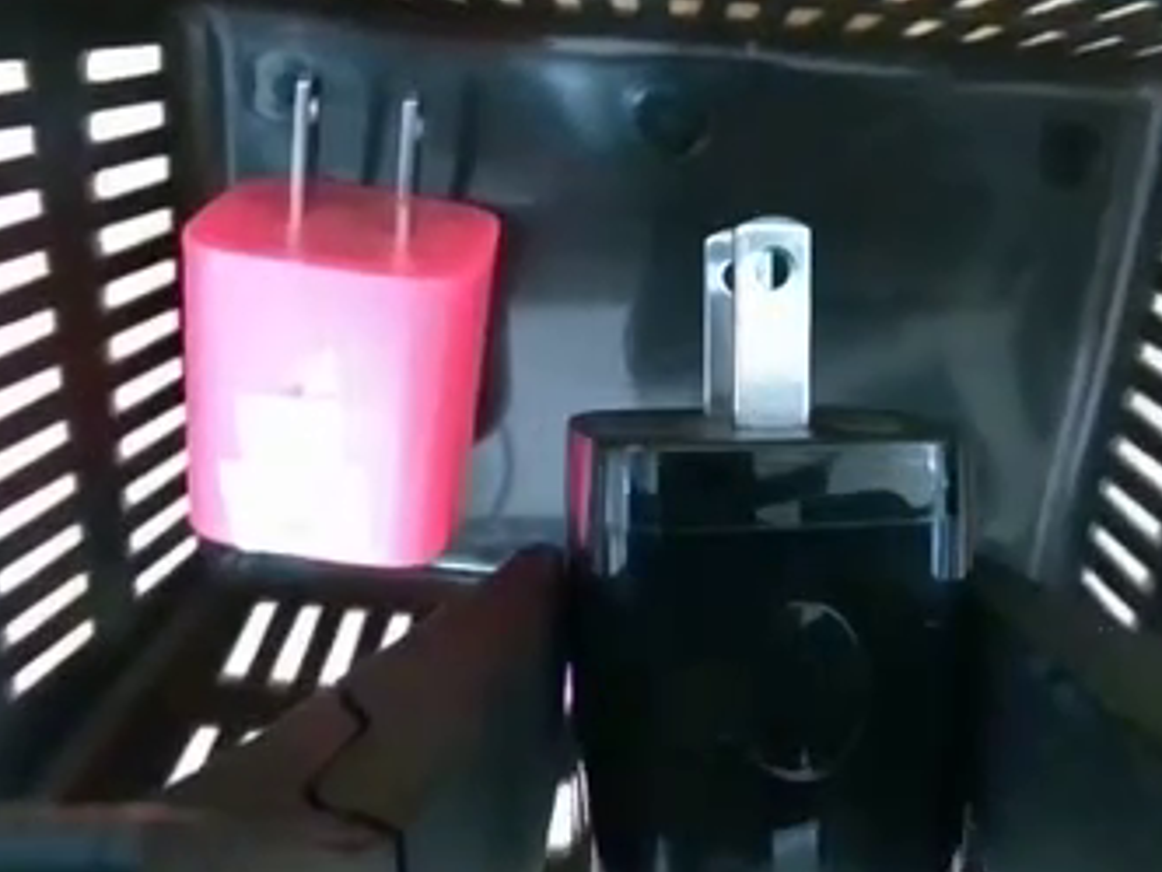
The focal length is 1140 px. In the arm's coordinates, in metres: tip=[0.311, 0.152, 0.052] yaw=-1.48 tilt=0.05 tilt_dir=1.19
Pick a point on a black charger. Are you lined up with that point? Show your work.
Black charger: at (761, 656)
Where the gripper would land: (759, 603)
Error right in the image ≈ 0.000 m
Error up in the image ≈ 0.007 m, ignoring height (the point only appears below the landing spot because of the viewpoint)
Image right, in the arm's axes = (cos(yaw), sin(yaw)) = (cos(-1.48), sin(-1.48)) = (0.091, -0.996)
Image up, in the arm's axes = (-sin(yaw), cos(yaw)) = (0.996, 0.091)
Move = error right · image right + error up · image up = 0.000 · (0.091, -0.996) + 0.007 · (0.996, 0.091) = (0.007, 0.001) m
New position = tip + move = (0.311, 0.152) + (0.007, 0.001) = (0.318, 0.153) m
Length of the move = √(0.007² + 0.001²) = 0.007 m
Lined up (within 0.02 m)? 0.007 < 0.02, so yes
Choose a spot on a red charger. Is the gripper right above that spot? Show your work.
Red charger: at (334, 369)
Where the gripper would land: (759, 603)
Error right in the image ≈ -0.048 m
Error up in the image ≈ 0.016 m
Image right, in the arm's axes = (cos(yaw), sin(yaw)) = (cos(-1.48), sin(-1.48)) = (0.091, -0.996)
Image up, in the arm's axes = (-sin(yaw), cos(yaw)) = (0.996, 0.091)
Move = error right · image right + error up · image up = -0.048 · (0.091, -0.996) + 0.016 · (0.996, 0.091) = (0.012, 0.049) m
New position = tip + move = (0.311, 0.152) + (0.012, 0.049) = (0.323, 0.201) m
Length of the move = √(0.012² + 0.049²) = 0.050 m
Lined up (within 0.02 m)? 0.050 ≥ 0.02, so no
